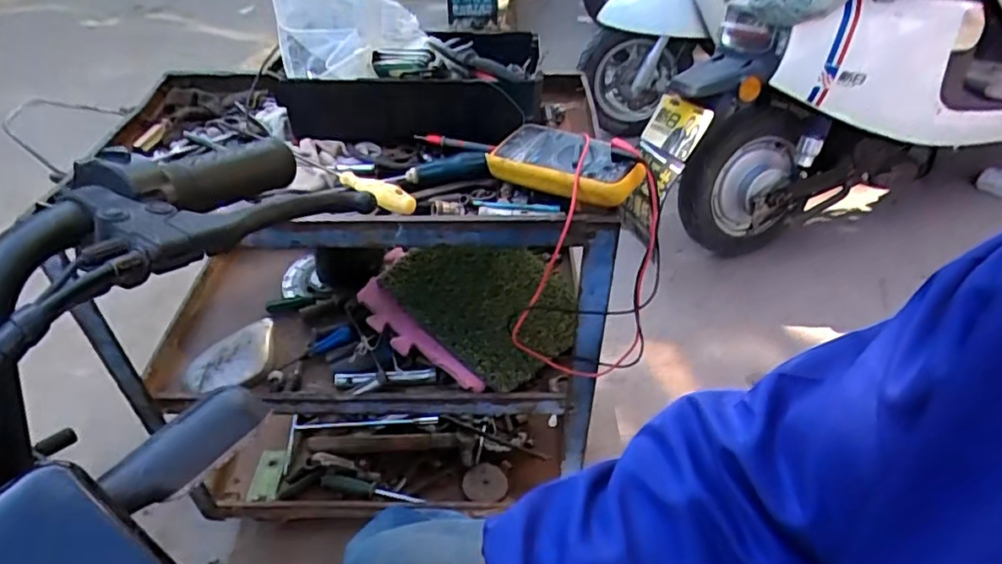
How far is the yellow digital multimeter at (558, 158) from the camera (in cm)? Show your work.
Edge pixels: (497, 146), (640, 184)
True span ~ 17.2 cm
Apparent span = sqrt((640 - 497)**2 + (184 - 146)**2) = 148 px
Focal length ~ 620 px
Distance = focal length * true span / apparent span = 620 * 17.2 / 148 = 72.1 cm
